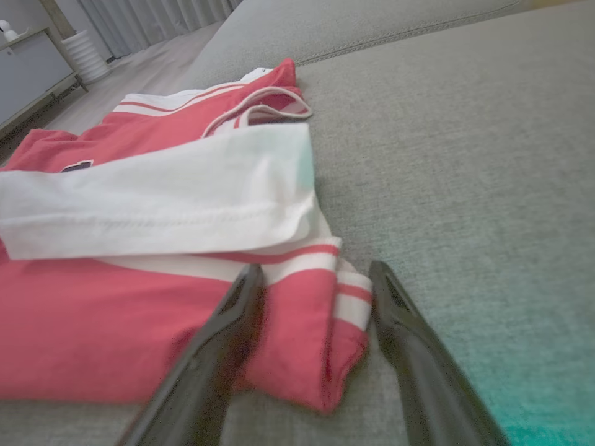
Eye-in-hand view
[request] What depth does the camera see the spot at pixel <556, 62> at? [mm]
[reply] 156
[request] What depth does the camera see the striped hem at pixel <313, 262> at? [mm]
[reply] 94
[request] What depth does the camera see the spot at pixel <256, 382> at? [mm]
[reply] 78
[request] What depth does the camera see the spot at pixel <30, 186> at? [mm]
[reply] 134
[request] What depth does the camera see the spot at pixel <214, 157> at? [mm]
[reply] 124
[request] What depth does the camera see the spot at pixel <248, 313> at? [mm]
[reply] 83
